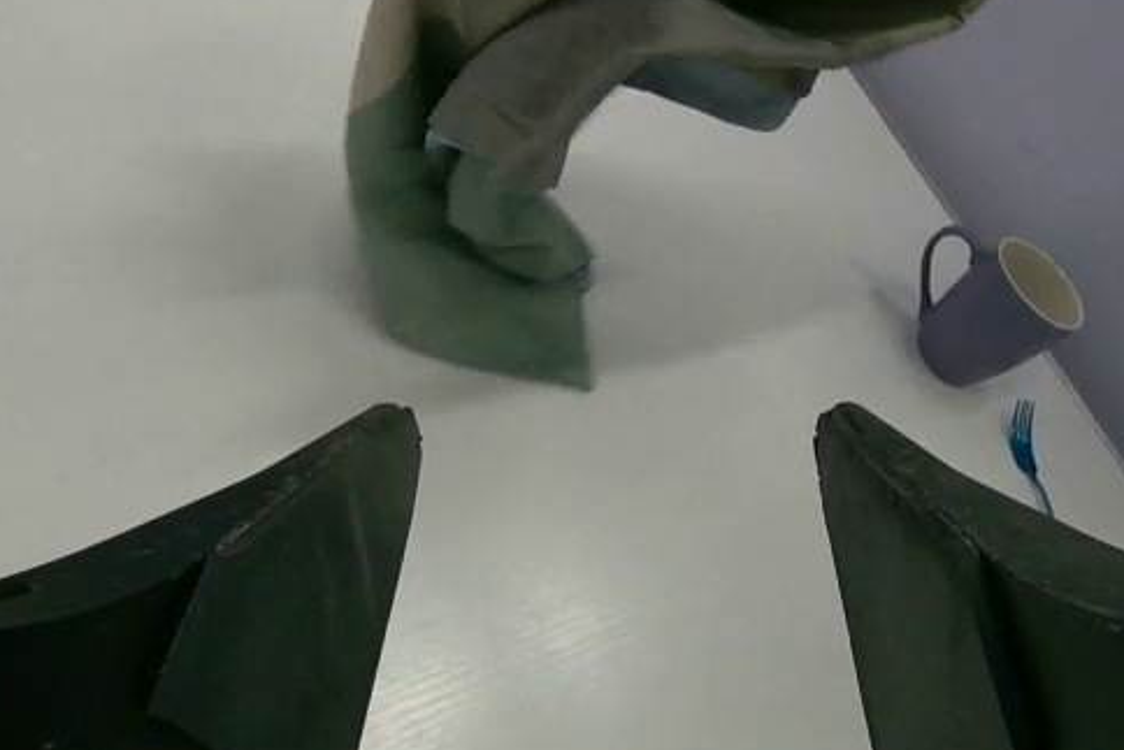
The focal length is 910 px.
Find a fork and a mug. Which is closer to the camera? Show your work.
Fork: at (1020, 435), depth ≈ 70.6 cm
Mug: at (1013, 303), depth ≈ 63.5 cm
Compare the depths: 63.5 < 70.6
Closer to the camera: mug
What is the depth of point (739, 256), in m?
0.658
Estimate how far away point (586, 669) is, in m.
0.418
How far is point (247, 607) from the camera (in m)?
0.087
